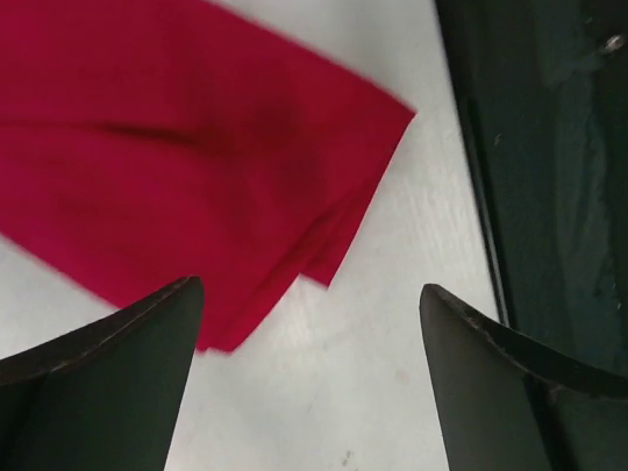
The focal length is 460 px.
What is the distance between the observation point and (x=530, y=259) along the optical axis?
26.9 cm

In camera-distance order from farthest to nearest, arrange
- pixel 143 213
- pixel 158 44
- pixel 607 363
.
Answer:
pixel 607 363 → pixel 143 213 → pixel 158 44

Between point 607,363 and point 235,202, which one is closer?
point 235,202

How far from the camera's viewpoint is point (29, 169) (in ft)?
0.818

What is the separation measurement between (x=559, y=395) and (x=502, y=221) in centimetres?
21.9

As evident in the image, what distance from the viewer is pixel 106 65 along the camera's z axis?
0.236m

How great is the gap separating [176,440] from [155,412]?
0.692 ft

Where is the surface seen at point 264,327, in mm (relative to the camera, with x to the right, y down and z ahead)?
(-30, 56, 279)

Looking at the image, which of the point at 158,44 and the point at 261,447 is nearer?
the point at 158,44

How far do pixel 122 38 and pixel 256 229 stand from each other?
0.119m

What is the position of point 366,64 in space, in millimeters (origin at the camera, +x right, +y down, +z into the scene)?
(28, -90, 241)

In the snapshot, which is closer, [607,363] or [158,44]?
[158,44]

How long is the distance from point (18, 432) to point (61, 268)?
0.748ft

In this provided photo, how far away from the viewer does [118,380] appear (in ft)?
0.306

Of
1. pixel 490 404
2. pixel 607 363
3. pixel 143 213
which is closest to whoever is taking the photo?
pixel 490 404

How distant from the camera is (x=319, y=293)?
27.4 centimetres

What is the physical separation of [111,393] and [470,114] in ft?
0.735

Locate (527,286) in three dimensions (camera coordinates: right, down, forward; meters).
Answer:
(0.130, 0.031, 0.274)

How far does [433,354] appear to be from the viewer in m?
0.130

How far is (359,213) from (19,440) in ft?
0.688

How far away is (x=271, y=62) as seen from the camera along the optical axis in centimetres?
23.7

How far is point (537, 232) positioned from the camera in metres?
0.265

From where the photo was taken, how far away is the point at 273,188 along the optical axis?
0.834 ft
